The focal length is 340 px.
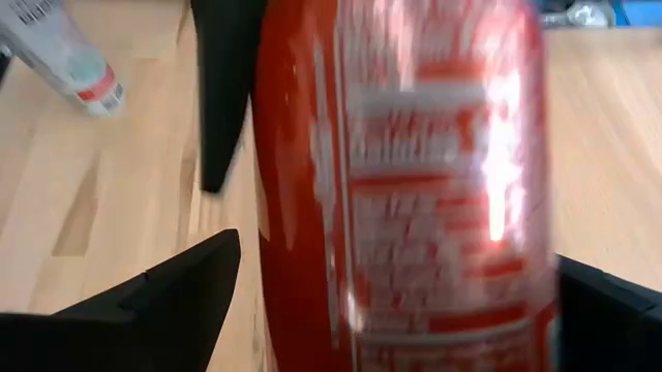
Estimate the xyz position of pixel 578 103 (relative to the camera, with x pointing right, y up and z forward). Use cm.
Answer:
(18.7, 6.4, 25.9)

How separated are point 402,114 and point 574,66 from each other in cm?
30.1

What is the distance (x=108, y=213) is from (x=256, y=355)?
8.22 inches

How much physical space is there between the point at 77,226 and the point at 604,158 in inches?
18.48

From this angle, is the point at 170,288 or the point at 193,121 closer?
the point at 170,288

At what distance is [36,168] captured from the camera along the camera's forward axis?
35.3cm

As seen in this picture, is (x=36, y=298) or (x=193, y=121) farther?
(x=193, y=121)

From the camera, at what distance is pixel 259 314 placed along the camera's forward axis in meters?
0.320

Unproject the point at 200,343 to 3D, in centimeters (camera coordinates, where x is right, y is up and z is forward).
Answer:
(-3.3, -3.8, 8.1)

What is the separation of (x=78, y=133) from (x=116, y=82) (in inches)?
2.85

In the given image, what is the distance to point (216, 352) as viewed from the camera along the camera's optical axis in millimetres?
303

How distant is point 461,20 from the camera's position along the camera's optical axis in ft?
0.172

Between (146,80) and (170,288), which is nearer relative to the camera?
(170,288)

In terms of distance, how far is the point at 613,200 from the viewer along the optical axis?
0.749 ft

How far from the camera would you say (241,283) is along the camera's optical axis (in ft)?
1.076

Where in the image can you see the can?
(414, 186)

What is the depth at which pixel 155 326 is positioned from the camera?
0.063 meters

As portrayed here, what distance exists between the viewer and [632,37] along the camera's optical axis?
292 mm
